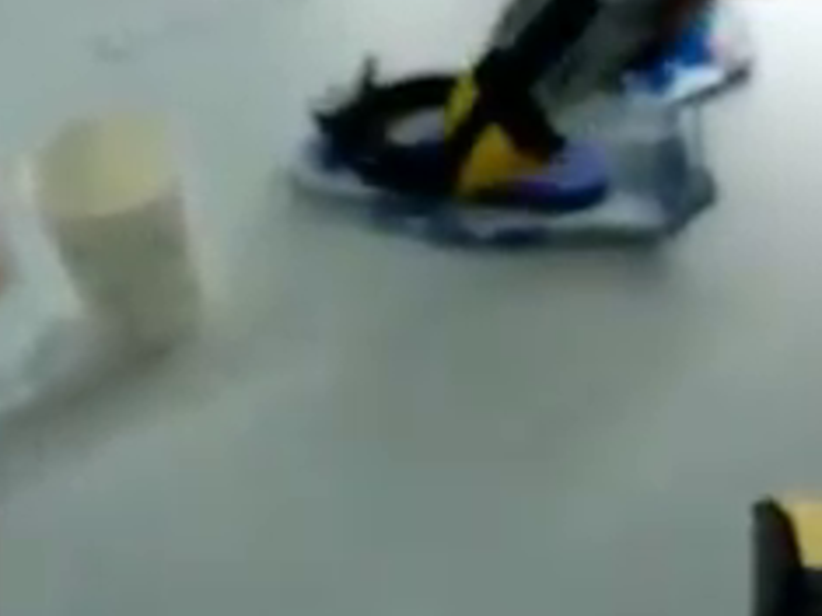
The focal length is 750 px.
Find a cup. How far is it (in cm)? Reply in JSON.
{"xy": [110, 183], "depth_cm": 29.8}
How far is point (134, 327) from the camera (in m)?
0.30
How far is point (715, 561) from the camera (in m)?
0.21
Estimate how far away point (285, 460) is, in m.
0.26
